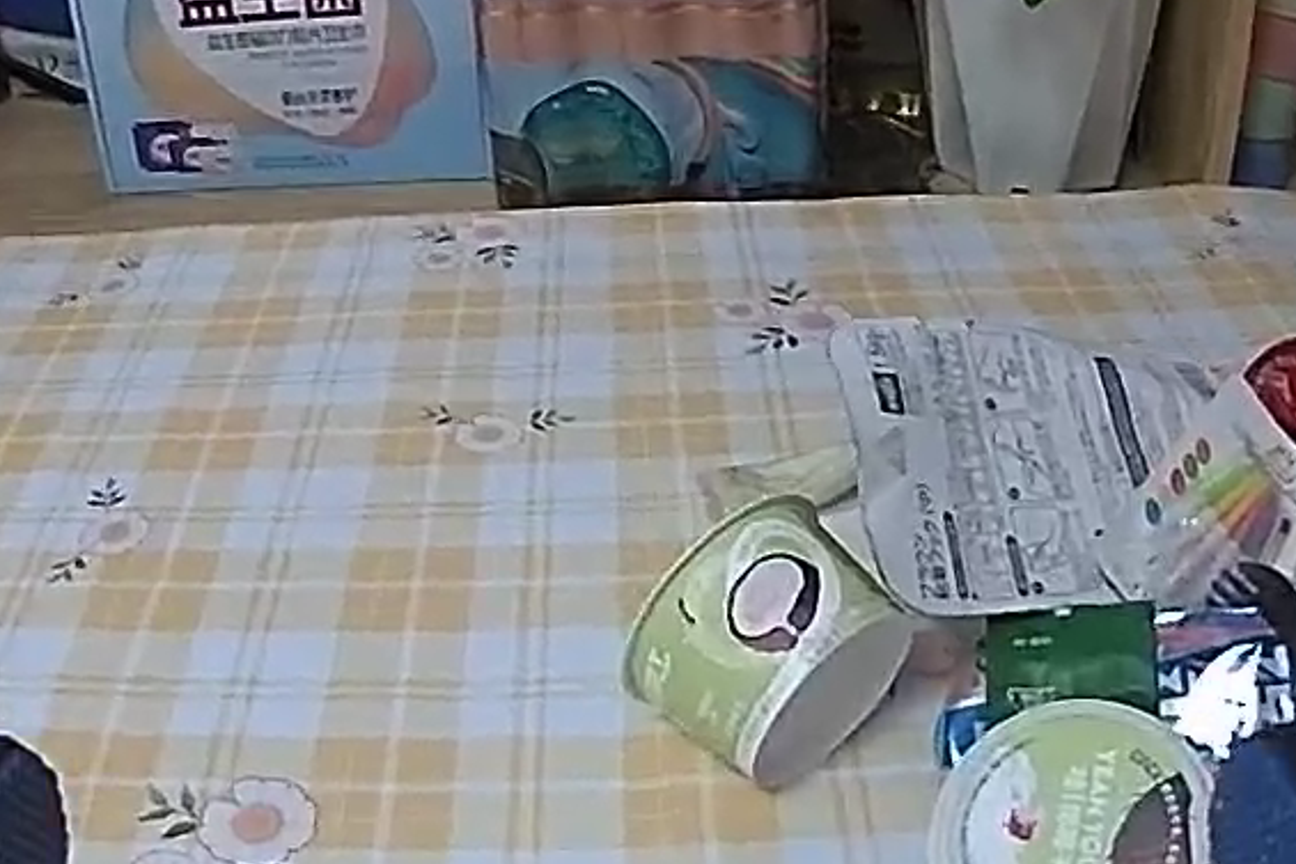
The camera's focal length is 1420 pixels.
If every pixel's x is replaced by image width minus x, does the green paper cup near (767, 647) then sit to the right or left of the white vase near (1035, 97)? right
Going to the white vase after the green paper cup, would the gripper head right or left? right
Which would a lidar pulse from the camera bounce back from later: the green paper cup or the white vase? the white vase
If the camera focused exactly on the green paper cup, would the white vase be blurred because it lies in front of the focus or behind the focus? behind the focus
